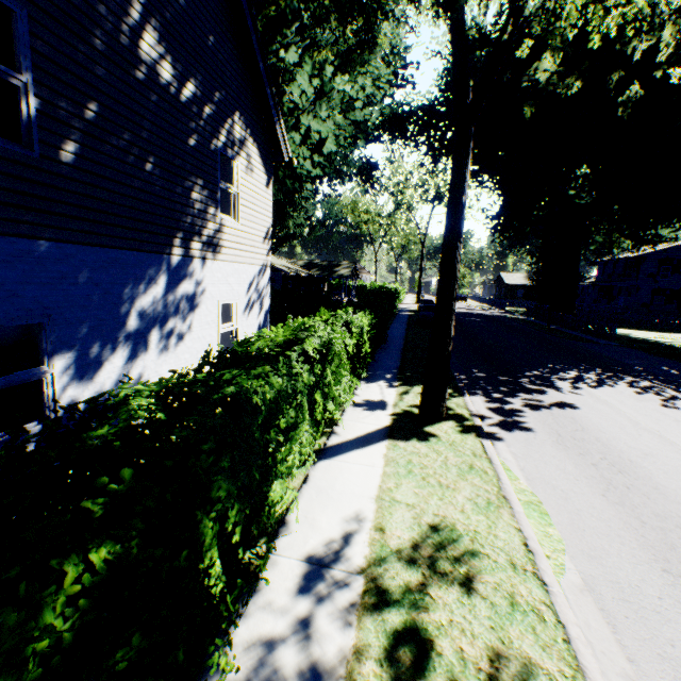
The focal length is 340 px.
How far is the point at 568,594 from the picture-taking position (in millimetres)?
3770

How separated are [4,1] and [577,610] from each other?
8.97 meters

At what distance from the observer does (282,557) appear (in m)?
3.89

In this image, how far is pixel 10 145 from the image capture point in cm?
387

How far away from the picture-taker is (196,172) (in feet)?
23.3

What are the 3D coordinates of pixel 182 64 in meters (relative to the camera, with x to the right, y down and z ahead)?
(-2.97, -5.20, 6.41)

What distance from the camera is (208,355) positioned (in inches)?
166

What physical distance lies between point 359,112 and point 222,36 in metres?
10.7

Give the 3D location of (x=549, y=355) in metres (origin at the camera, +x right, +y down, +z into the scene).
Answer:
(10.84, 0.80, 17.66)

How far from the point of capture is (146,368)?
6250 mm

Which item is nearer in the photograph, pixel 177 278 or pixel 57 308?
pixel 57 308

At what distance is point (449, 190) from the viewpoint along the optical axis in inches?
287

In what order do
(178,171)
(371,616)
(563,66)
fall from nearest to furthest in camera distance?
(371,616) < (178,171) < (563,66)

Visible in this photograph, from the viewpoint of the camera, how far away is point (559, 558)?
4.27 metres

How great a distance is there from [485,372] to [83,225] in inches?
512

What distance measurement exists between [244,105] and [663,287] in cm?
5125

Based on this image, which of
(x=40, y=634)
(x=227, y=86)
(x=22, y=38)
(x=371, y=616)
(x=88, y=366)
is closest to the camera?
(x=40, y=634)

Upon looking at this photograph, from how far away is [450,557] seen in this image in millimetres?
4031

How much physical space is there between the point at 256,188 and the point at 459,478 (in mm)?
8924

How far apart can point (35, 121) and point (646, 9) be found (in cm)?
999

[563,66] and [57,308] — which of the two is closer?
[57,308]

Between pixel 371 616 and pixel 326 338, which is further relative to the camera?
pixel 326 338

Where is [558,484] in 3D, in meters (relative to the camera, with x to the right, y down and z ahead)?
(3.77, 2.50, 5.90)
